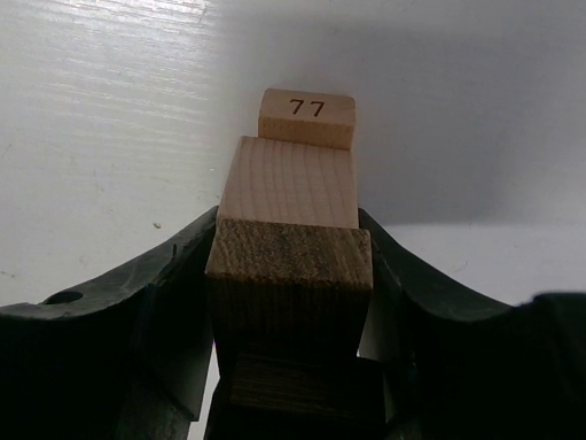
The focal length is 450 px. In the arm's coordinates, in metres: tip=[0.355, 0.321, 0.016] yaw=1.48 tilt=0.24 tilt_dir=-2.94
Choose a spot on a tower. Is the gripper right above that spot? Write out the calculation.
Tower: at (290, 269)
Where the gripper would land: (288, 215)
Error right in the image: about 0.007 m
Error up in the image: about 0.034 m, after correcting for the viewing angle (in raw pixels, the point is below the landing spot)
Image right, in the arm's axes = (cos(yaw), sin(yaw)) = (cos(1.48), sin(1.48)) = (0.091, 0.996)
Image up, in the arm's axes = (-sin(yaw), cos(yaw)) = (-0.996, 0.091)
Move = error right * image right + error up * image up = 0.007 * (0.091, 0.996) + 0.034 * (-0.996, 0.091) = (-0.033, 0.010) m
Goal = tip + move = (0.355, 0.321) + (-0.033, 0.010) = (0.322, 0.331) m
Distance to move = sqrt((-0.033)^2 + 0.010^2) = 0.034 m
Lined up (within 0.02 m)? 0.034 >= 0.02, so no
